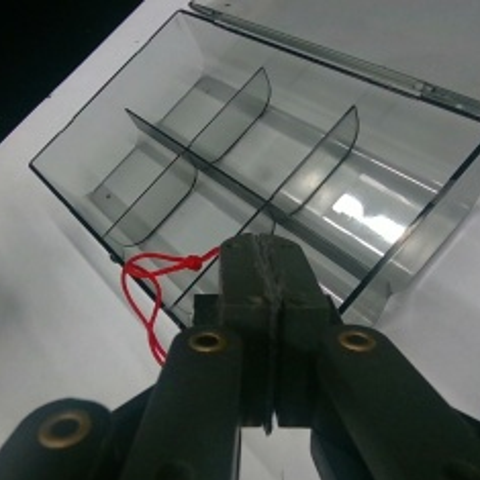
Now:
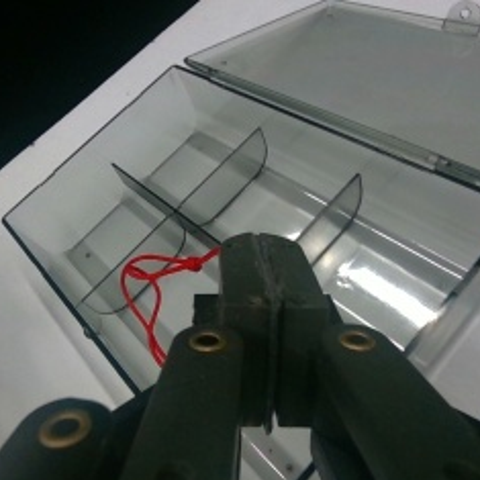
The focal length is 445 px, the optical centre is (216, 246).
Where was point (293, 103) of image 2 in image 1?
[292, 40]
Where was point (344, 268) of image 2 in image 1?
[342, 198]
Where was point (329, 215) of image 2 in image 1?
[327, 146]
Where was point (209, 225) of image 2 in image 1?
[219, 162]
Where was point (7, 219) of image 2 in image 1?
[33, 164]
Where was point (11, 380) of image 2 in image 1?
[47, 308]
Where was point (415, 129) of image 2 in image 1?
[410, 61]
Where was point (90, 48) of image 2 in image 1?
out of view
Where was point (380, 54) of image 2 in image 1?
out of view
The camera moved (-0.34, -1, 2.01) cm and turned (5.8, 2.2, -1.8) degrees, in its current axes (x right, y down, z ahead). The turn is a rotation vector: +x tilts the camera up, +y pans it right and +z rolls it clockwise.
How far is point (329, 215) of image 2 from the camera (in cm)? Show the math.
Same point in image 1: (327, 146)
Lens distortion: small
With the camera's turn undone = (327, 146) rotated by (-5.8, -2.2, 1.8) degrees = (310, 196)
Shift in x = 310 - 329 = -19 px
Pixels from centre = 310 - 216 = 94 px
Depth = (focal length * move right - pixels from centre * move ahead) / shift = (445 * (-0.34) - 94 * 2.01) / (-19) = (-151.3 - 188.94) / (-19) = -340.24 / (-19) = 17.9 cm
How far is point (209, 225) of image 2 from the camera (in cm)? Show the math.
Same point in image 1: (219, 162)
Lens distortion: small
With the camera's turn undone = (219, 162) rotated by (-5.8, -2.2, 1.8) degrees = (204, 208)
Shift in y = 208 - 225 = -17 px
Pixels from centre = 208 - 246 = -38 px
Depth = (focal length * move down - pixels from centre * move ahead) / shift = (445 * (-1) - (-38) * 2.01) / (-17) = (-445 - (-76.38)) / (-17) = -368.62 / (-17) = 21.7 cm
